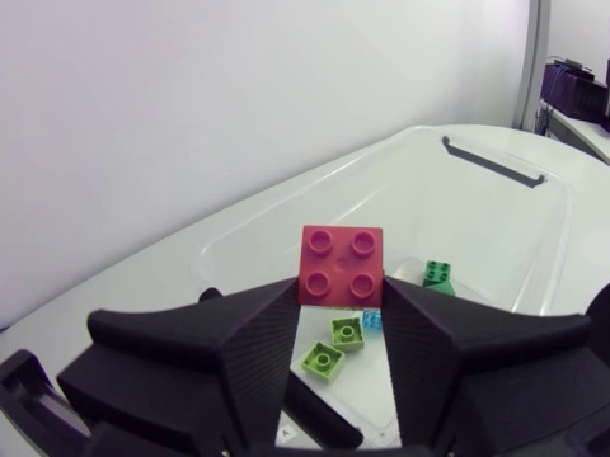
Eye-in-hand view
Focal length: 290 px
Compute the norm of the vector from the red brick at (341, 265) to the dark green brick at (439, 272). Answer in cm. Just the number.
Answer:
26.9
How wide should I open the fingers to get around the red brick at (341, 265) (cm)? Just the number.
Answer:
3.0
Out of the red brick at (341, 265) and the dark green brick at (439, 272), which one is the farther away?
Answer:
dark green brick
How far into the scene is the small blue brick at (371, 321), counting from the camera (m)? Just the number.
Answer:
0.297
